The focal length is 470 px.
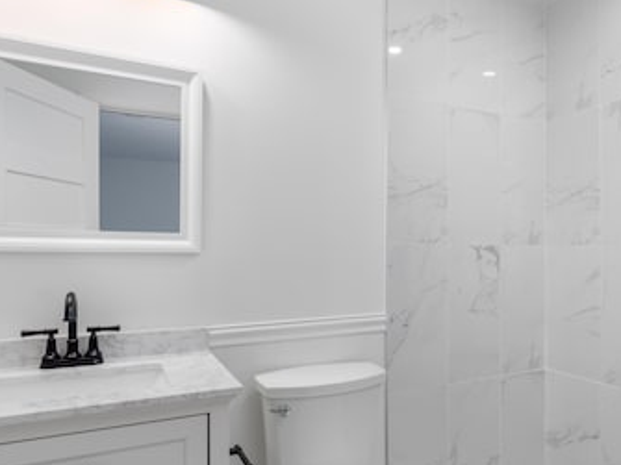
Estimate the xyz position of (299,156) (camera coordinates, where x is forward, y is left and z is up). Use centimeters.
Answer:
(176, 3, 27)

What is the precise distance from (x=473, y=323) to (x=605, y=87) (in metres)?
1.14

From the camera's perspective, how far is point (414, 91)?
6.34 ft

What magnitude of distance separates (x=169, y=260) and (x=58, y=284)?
32 cm

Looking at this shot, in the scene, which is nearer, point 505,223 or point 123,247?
point 123,247

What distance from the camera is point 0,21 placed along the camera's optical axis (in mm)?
1448

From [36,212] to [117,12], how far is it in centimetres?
67

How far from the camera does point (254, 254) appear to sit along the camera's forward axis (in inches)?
66.3

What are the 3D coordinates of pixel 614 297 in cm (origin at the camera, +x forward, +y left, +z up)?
(184, -127, -27)

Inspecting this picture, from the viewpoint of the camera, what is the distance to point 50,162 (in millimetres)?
1496

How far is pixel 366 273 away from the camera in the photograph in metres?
1.84

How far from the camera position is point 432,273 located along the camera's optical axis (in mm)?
1928

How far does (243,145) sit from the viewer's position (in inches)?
66.2

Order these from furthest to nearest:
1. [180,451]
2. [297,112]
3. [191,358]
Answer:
[297,112], [191,358], [180,451]

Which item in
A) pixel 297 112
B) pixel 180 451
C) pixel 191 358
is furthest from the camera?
pixel 297 112

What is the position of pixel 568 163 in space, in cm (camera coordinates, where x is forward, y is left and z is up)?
(208, -119, 31)

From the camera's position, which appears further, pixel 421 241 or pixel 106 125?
pixel 421 241

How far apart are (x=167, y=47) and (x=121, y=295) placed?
82 centimetres

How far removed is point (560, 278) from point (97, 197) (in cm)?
193

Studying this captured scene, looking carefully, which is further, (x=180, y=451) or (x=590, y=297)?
(x=590, y=297)

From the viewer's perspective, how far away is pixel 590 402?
1917mm

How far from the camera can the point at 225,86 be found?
1668 millimetres

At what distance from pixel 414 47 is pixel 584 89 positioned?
2.60 feet
